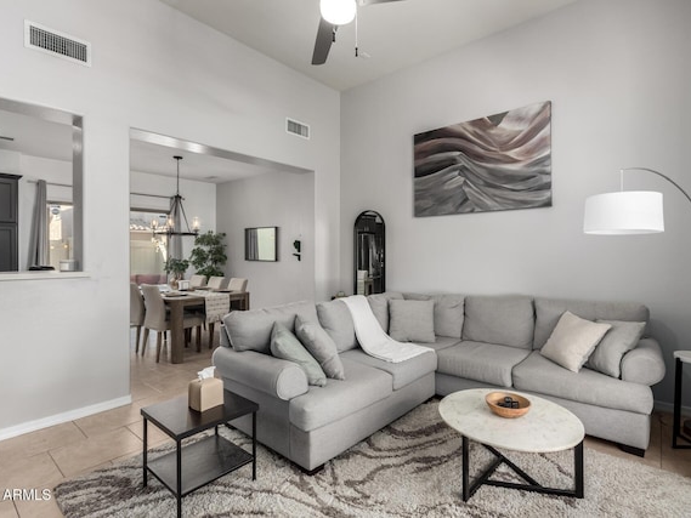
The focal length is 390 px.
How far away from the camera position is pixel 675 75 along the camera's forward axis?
2.97m

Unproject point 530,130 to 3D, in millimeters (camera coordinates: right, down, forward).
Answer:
(1751, -1219, 3664)

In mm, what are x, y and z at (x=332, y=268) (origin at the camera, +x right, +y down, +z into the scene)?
(-178, 134, 5325)

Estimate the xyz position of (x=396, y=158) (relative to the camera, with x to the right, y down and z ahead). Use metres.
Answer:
(0.62, -1.22, 4.72)

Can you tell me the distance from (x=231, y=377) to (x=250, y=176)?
18.3ft

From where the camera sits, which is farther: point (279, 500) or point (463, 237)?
point (463, 237)

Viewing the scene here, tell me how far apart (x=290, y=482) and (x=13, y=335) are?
223cm

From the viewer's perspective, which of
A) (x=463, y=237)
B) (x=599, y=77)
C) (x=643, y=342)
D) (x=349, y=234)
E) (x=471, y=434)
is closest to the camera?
(x=471, y=434)

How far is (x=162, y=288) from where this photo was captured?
567 centimetres

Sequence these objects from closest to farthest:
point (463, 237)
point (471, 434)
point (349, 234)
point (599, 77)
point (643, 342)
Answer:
point (471, 434) < point (643, 342) < point (599, 77) < point (463, 237) < point (349, 234)

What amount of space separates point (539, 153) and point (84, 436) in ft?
14.3

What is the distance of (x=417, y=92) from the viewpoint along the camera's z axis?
14.8 feet

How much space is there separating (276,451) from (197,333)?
10.1ft

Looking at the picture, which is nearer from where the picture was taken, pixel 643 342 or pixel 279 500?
pixel 279 500

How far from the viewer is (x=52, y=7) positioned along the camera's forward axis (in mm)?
2891

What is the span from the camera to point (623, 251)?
321cm

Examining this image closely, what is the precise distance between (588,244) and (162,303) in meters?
4.48

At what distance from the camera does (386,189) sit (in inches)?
190

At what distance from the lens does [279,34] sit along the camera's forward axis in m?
3.97

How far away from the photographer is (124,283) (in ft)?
10.9

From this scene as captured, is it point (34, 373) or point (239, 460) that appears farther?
point (34, 373)

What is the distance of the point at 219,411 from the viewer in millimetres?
2055

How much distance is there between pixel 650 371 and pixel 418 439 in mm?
1529
